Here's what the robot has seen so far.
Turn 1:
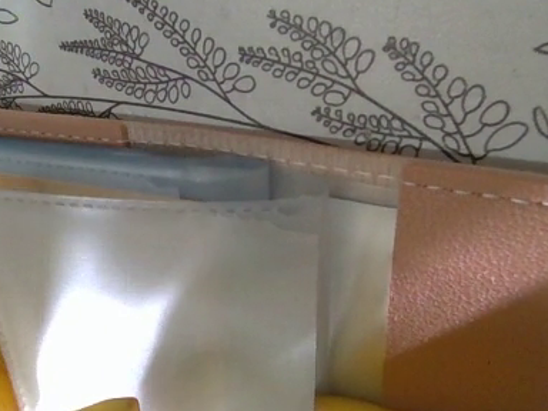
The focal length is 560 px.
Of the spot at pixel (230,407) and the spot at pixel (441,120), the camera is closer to the spot at pixel (441,120).
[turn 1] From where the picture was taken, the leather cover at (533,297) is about 0.07 meters away.
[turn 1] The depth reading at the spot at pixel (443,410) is 0.08 meters.
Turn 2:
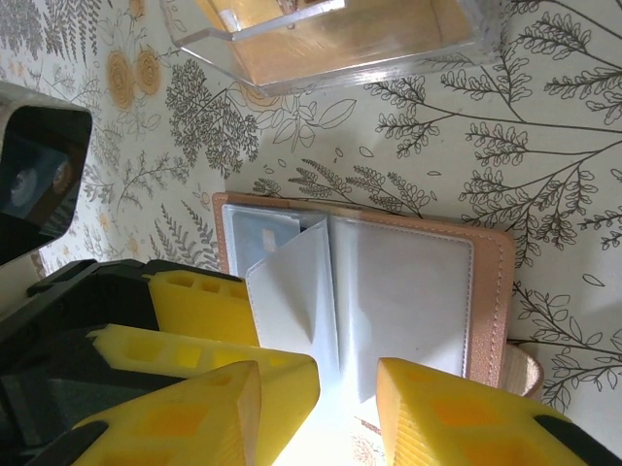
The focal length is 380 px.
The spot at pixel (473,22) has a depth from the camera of 0.11 meters.
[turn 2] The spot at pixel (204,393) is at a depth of 0.07 meters.
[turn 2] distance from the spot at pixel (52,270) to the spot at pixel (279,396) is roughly 0.54 meters
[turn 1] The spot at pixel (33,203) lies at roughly 0.09 meters from the camera.
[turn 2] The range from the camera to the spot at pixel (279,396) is 0.10 meters.
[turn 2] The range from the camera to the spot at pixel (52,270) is 0.52 meters.
